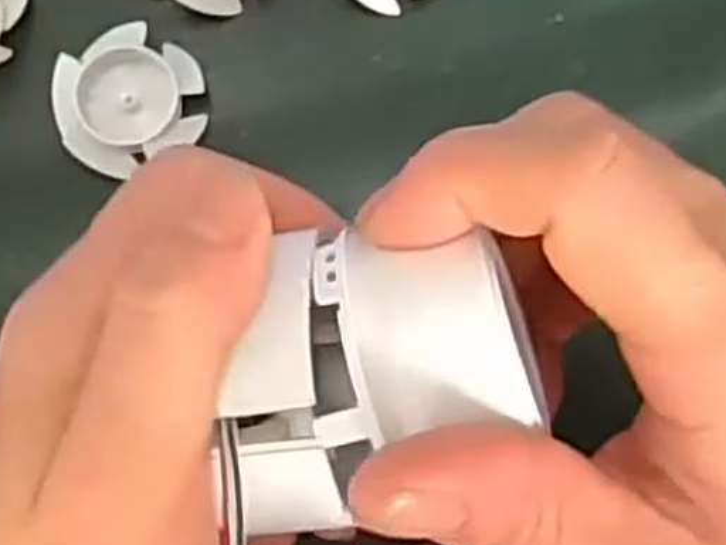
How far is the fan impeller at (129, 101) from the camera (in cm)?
29.7
